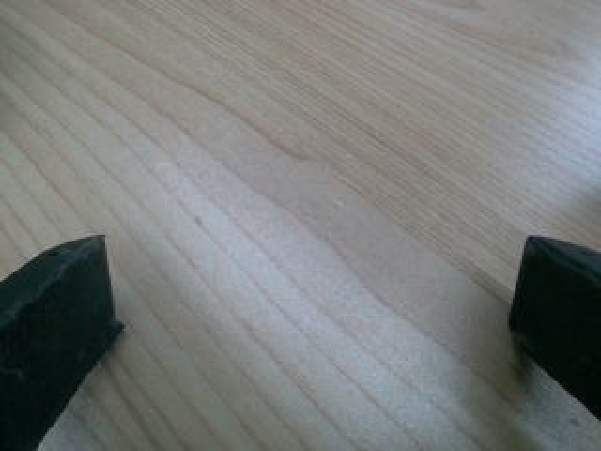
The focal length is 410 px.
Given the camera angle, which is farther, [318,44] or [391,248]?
[318,44]

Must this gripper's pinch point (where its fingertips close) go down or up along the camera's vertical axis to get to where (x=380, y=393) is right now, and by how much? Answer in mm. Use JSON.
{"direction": "down", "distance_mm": 30}

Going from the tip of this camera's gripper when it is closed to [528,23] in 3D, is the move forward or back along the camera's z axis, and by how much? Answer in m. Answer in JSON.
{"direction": "forward", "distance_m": 0.035}

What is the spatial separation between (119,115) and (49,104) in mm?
23

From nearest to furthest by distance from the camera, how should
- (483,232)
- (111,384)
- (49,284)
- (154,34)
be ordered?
(49,284) → (111,384) → (483,232) → (154,34)

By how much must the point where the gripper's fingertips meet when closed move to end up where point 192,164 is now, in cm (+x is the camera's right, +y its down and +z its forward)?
(-3.3, -2.4, 0.1)

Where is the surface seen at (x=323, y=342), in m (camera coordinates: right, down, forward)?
(0.005, 0.027, 0.094)

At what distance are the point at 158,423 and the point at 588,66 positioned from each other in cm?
16.5

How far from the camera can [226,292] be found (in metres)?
0.098

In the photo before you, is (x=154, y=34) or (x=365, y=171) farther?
(x=154, y=34)

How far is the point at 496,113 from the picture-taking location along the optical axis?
12.8cm

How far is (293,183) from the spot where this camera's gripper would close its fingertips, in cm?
1.9

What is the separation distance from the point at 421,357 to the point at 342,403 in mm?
21

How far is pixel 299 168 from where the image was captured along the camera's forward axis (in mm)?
115

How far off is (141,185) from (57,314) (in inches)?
2.17

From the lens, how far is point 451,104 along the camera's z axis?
5.06 inches

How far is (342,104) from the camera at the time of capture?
0.415 feet

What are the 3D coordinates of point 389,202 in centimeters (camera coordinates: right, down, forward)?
(2.4, -0.6, 11.2)

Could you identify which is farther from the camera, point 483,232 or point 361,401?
point 483,232

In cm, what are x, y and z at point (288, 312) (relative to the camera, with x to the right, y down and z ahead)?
(-0.3, 2.1, 9.7)

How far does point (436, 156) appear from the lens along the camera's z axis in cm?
11.9

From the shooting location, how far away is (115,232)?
0.104 metres

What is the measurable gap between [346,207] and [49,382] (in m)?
0.077

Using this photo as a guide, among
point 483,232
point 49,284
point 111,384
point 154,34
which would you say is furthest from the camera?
point 154,34

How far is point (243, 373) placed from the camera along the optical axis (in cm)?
9.0

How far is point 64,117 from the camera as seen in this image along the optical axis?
0.392ft

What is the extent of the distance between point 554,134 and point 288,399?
108 mm
